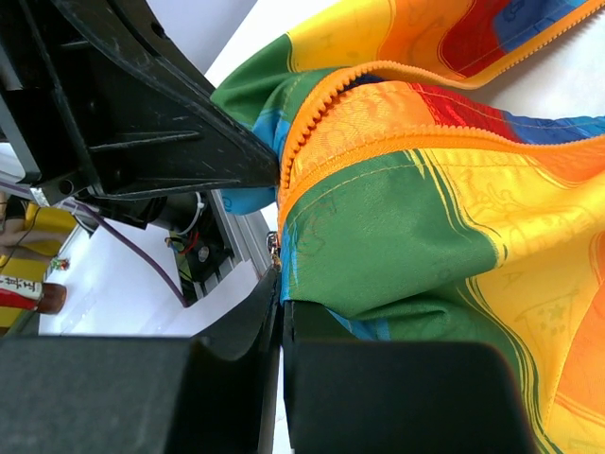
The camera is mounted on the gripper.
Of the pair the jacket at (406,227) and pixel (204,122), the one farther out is pixel (204,122).
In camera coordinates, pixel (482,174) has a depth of 134 millimeters.
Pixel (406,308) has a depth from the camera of 114 millimeters.
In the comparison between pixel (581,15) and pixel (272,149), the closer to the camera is pixel (272,149).
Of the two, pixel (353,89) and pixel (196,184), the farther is pixel (196,184).
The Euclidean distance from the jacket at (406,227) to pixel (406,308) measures 25 millimeters.
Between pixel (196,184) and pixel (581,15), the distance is 279 millimeters.
